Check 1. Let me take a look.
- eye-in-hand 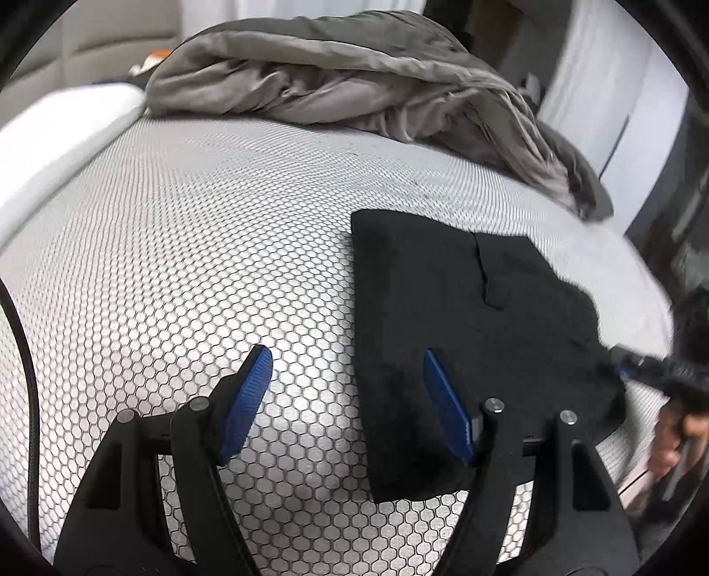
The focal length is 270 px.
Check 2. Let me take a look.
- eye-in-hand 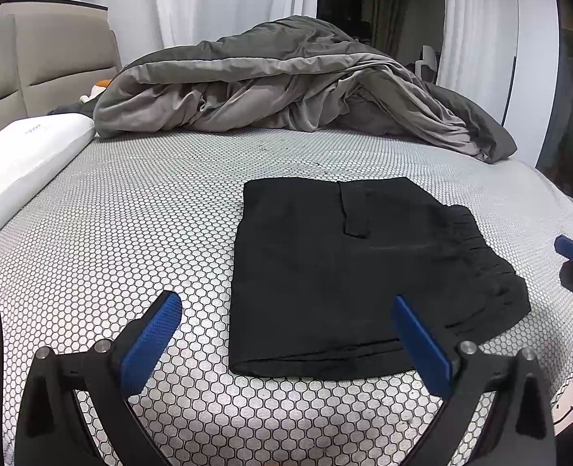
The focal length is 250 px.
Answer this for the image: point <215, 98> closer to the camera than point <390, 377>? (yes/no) no
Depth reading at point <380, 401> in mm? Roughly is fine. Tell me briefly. Maybe 191mm.
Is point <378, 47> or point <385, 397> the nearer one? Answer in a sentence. I'd say point <385, 397>.
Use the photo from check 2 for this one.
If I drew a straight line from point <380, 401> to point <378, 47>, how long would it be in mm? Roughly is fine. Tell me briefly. Roughly 4387mm.
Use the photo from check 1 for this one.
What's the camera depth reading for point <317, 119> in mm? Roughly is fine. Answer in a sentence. It's roughly 548mm from the lens.
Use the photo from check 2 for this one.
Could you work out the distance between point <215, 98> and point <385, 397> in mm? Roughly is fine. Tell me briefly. Looks like 805mm.
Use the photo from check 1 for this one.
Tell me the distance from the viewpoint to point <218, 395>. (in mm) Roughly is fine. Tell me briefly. About 73mm from the camera.
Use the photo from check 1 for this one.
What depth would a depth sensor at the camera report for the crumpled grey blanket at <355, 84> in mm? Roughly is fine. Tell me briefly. 491mm.
